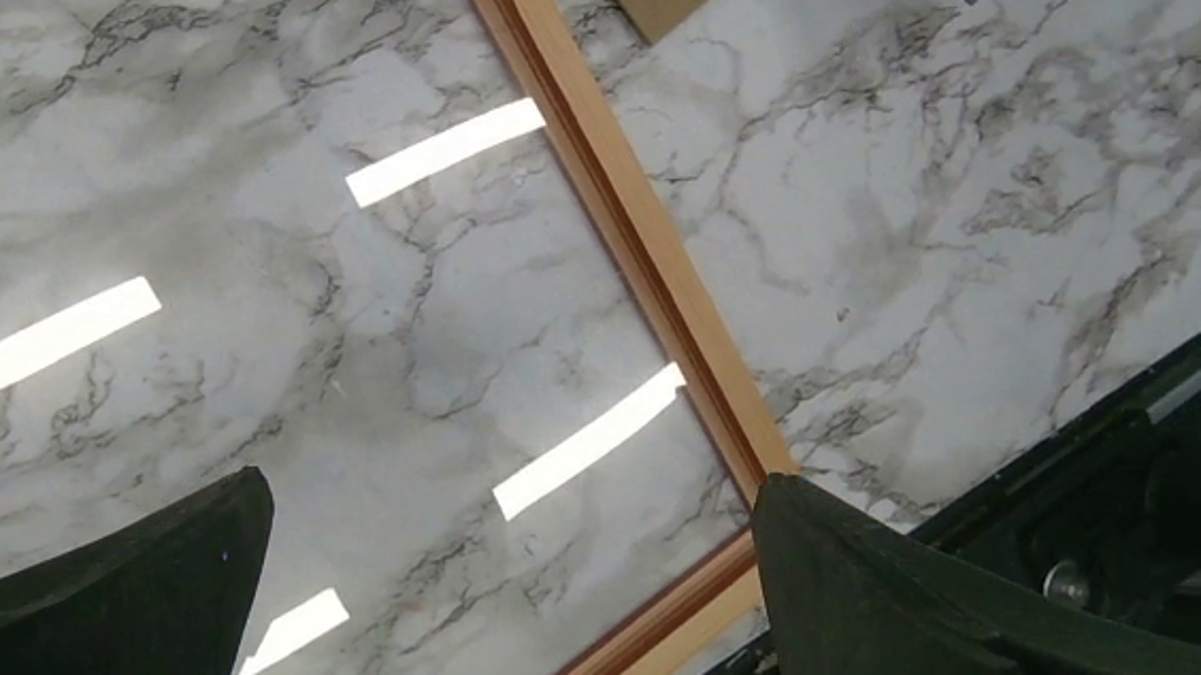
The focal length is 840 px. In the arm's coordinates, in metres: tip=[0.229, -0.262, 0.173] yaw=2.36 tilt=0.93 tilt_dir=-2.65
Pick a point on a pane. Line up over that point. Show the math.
Pane: pixel (141, 77)
Spot straight below the gripper: (375, 443)
Gap right in the picture ≈ -0.075 m
Gap up in the picture ≈ 0.120 m
Picture right, in the arm's axes = (cos(yaw), sin(yaw)) = (cos(2.36), sin(2.36)) = (-0.710, 0.704)
Picture up, in the arm's axes = (-sin(yaw), cos(yaw)) = (-0.704, -0.710)
Move = gap right × picture right + gap up × picture up = -0.075 × (-0.710, 0.704) + 0.120 × (-0.704, -0.710) = (-0.031, -0.138) m
Goal = tip + move = (0.229, -0.262) + (-0.031, -0.138) = (0.198, -0.400) m
Distance to move = √((-0.031)² + (-0.138)²) = 0.141 m
Already lined up (within 0.02 m)? 0.141 ≥ 0.02, so no
